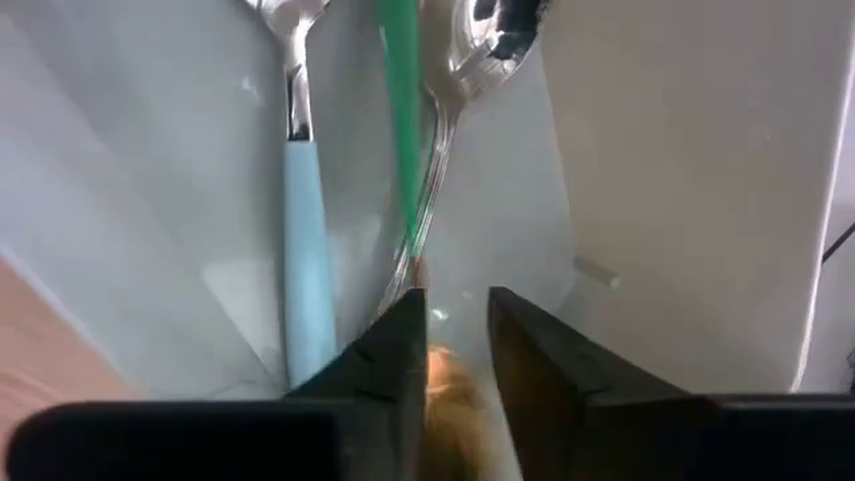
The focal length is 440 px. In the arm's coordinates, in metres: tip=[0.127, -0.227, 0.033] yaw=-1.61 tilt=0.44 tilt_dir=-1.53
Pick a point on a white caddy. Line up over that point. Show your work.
White caddy: at (162, 175)
Spot straight below the gripper: (403, 256)
Offset right in the picture ≈ -0.066 m
Offset up in the picture ≈ 0.032 m
Picture right, in the arm's axes = (cos(yaw), sin(yaw)) = (cos(-1.61), sin(-1.61)) = (-0.039, -0.999)
Picture up, in the arm's axes = (-sin(yaw), cos(yaw)) = (0.999, -0.039)
Move = offset right × picture right + offset up × picture up = -0.066 × (-0.039, -0.999) + 0.032 × (0.999, -0.039) = (0.035, 0.065) m
New position = tip + move = (0.127, -0.227) + (0.035, 0.065) = (0.162, -0.162) m
Distance to move = √(0.035² + 0.065²) = 0.074 m
Already lined up (within 0.02 m)? 0.074 ≥ 0.02, so no
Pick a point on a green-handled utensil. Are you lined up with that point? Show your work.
Green-handled utensil: at (398, 122)
Spot straight below the gripper: (403, 256)
Offset right in the picture ≈ -0.002 m
Offset up in the picture ≈ 0.044 m
Picture right, in the arm's axes = (cos(yaw), sin(yaw)) = (cos(-1.61), sin(-1.61)) = (-0.039, -0.999)
Picture up, in the arm's axes = (-sin(yaw), cos(yaw)) = (0.999, -0.039)
Move = offset right × picture right + offset up × picture up = -0.002 × (-0.039, -0.999) + 0.044 × (0.999, -0.039) = (0.044, 0.000) m
New position = tip + move = (0.127, -0.227) + (0.044, 0.000) = (0.171, -0.227) m
Distance to move = √(0.044² + 0.000²) = 0.044 m
Lined up (within 0.02 m)? 0.044 ≥ 0.02, so no
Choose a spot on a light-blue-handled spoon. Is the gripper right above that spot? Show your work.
Light-blue-handled spoon: at (305, 227)
Spot straight below the gripper: (403, 256)
Offset right in the picture ≈ -0.033 m
Offset up in the picture ≈ 0.016 m
Picture right, in the arm's axes = (cos(yaw), sin(yaw)) = (cos(-1.61), sin(-1.61)) = (-0.039, -0.999)
Picture up, in the arm's axes = (-sin(yaw), cos(yaw)) = (0.999, -0.039)
Move = offset right × picture right + offset up × picture up = -0.033 × (-0.039, -0.999) + 0.016 × (0.999, -0.039) = (0.017, 0.032) m
New position = tip + move = (0.127, -0.227) + (0.017, 0.032) = (0.144, -0.195) m
Distance to move = √(0.017² + 0.032²) = 0.036 m
Lined up (within 0.02 m)? 0.036 ≥ 0.02, so no
